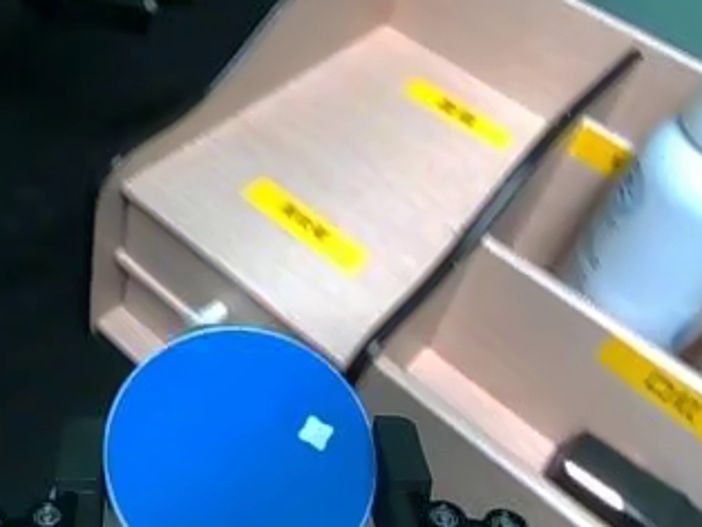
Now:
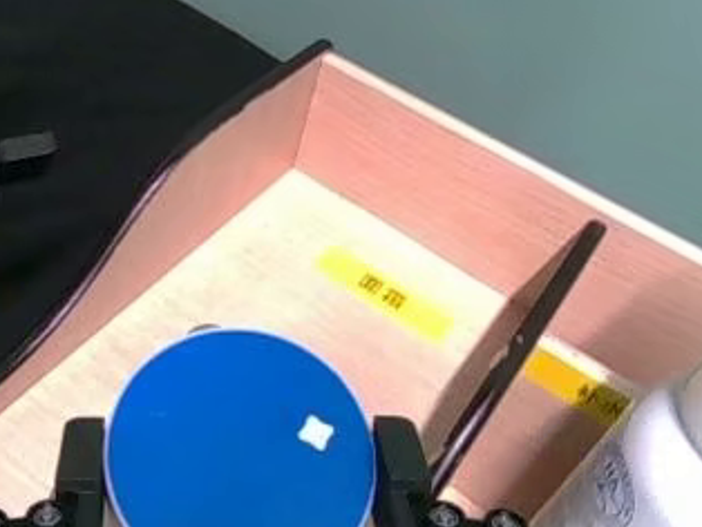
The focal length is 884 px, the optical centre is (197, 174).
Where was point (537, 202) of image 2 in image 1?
[588, 37]
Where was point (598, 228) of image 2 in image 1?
[636, 58]
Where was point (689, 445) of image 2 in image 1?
[687, 142]
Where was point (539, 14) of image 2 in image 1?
out of view
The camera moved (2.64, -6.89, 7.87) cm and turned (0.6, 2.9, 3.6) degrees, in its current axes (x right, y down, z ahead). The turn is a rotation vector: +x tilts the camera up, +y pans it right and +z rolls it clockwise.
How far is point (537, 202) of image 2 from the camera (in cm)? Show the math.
In image 1: (588, 37)
Lens distortion: small
Corrected for the turn = (588, 37) rotated by (-0.6, -2.9, -3.6) degrees = (526, 27)
Shift in y = 27 - 202 = -175 px
Pixels from centre = 27 - 174 = -147 px
Depth = (focal length * move down - pixels from centre * move ahead) / shift = (884 * (-6.89) - (-147) * 7.87) / (-175) = (-6090.76 - (-1156.89)) / (-175) = -4933.87 / (-175) = 28.2 cm
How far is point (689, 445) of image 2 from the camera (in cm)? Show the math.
In image 1: (687, 142)
Lens distortion: small
Corrected for the turn = (687, 142) rotated by (-0.6, -2.9, -3.6) degrees = (627, 123)
Shift in y = 123 - 445 = -322 px
Pixels from centre = 123 - 174 = -51 px
Depth = (focal length * move down - pixels from centre * move ahead) / shift = (884 * (-6.89) - (-51) * 7.87) / (-322) = (-6090.76 - (-401.37)) / (-322) = -5689.39 / (-322) = 17.7 cm
